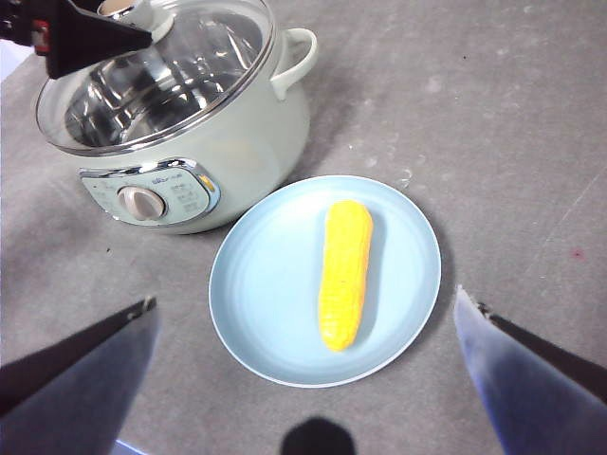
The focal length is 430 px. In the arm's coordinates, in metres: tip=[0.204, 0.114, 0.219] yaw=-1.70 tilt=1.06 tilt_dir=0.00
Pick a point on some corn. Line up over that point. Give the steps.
Corn: pixel (345, 272)
Where the gripper would land: (376, 451)
Offset right in the picture ≈ -0.009 m
Offset up in the picture ≈ 0.118 m
Picture right, in the arm's axes = (cos(yaw), sin(yaw)) = (cos(-1.70), sin(-1.70)) = (-0.129, -0.992)
Picture up, in the arm's axes = (-sin(yaw), cos(yaw)) = (0.992, -0.129)
Move = offset right · picture right + offset up · picture up = -0.009 · (-0.129, -0.992) + 0.118 · (0.992, -0.129) = (0.118, -0.006) m
Target = tip + move = (0.204, 0.114) + (0.118, -0.006) = (0.322, 0.108) m
Distance to move = √(0.118² + (-0.006)²) = 0.118 m
Lined up to begin with (within 0.02 m)? 0.118 ≥ 0.02, so no
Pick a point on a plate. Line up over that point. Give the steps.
Plate: pixel (265, 284)
Where the gripper would land: (376, 451)
Offset right in the picture ≈ -0.087 m
Offset up in the picture ≈ 0.137 m
Picture right, in the arm's axes = (cos(yaw), sin(yaw)) = (cos(-1.70), sin(-1.70)) = (-0.129, -0.992)
Picture up, in the arm's axes = (-sin(yaw), cos(yaw)) = (0.992, -0.129)
Move = offset right · picture right + offset up · picture up = -0.087 · (-0.129, -0.992) + 0.137 · (0.992, -0.129) = (0.147, 0.069) m
Target = tip + move = (0.204, 0.114) + (0.147, 0.069) = (0.351, 0.183) m
Distance to move = √(0.147² + 0.069²) = 0.162 m
Lined up to begin with (within 0.02 m)? 0.162 ≥ 0.02, so no
